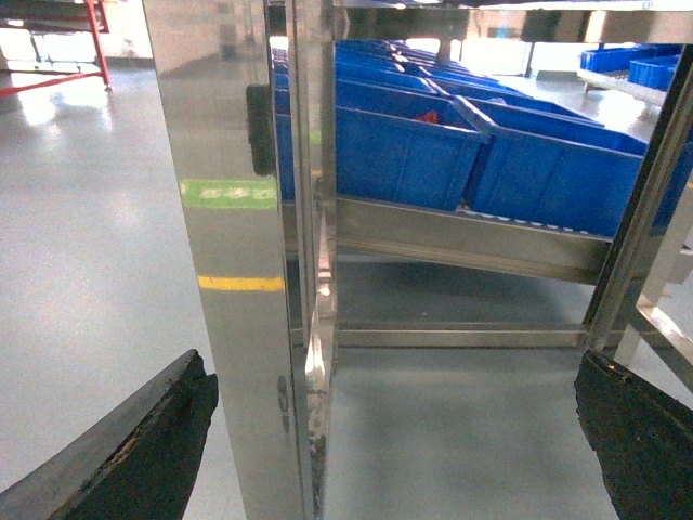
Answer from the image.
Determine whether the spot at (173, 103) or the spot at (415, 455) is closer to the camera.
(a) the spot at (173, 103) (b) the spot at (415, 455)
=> (a) the spot at (173, 103)
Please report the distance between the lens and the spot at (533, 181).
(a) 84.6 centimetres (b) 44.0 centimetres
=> (a) 84.6 centimetres
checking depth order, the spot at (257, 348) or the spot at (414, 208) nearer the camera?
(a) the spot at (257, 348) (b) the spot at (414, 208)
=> (a) the spot at (257, 348)
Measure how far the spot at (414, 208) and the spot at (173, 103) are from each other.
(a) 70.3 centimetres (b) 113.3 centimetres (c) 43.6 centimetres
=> (a) 70.3 centimetres
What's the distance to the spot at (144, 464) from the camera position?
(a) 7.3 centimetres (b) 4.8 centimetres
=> (a) 7.3 centimetres
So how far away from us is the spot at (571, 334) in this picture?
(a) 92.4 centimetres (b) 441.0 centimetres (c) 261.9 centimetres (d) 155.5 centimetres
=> (a) 92.4 centimetres
